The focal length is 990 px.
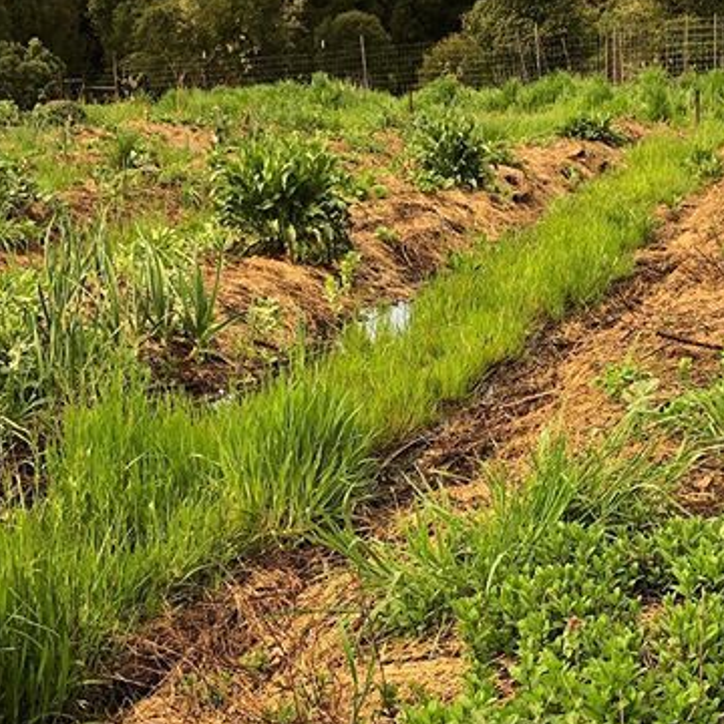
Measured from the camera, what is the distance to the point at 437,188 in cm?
745

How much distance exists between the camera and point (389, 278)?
5.82 m

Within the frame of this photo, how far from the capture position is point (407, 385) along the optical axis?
370 centimetres

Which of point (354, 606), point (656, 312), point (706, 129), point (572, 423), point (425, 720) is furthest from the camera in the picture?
point (706, 129)

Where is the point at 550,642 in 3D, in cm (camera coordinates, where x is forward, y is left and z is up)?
(198, -37, -55)

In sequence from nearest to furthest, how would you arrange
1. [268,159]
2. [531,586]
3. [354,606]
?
[531,586]
[354,606]
[268,159]

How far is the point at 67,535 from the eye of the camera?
2.64 m

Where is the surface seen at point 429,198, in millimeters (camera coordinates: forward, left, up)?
(7263, -500, 1214)

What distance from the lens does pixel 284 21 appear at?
105 feet

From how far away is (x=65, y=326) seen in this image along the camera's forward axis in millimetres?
3752

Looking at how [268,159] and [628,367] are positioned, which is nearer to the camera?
[628,367]

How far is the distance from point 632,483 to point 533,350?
188 cm

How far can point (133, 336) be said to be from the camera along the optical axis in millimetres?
4099

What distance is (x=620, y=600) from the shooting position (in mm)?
2061

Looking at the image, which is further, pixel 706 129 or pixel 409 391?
pixel 706 129

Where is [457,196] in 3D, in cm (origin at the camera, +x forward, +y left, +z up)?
(739, -72, 125)

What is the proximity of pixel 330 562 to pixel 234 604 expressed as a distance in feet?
1.03

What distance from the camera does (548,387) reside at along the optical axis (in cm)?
384

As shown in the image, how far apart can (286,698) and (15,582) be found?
0.66 meters

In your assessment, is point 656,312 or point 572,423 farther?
point 656,312

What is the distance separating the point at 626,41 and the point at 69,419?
66.4 feet

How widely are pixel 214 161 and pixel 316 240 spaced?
1.10m

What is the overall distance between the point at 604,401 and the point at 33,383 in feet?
6.53
